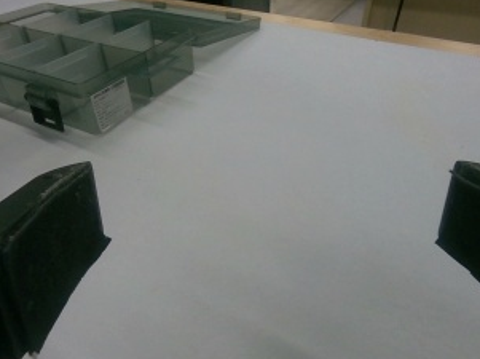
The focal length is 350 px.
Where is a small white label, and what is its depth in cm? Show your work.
Location: (110, 101)
Endpoints: (104, 88), (121, 119)
Apparent size = √((121 − 104)² + (119 − 88)²) = 35 px
Physical size ≈ 2.7 cm
Distance from the camera = focal length × physical size / apparent size = 350 × 2.7 / 35 = 27.0 cm
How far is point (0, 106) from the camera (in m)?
0.290
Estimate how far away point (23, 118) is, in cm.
27.4
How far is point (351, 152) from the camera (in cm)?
23.4
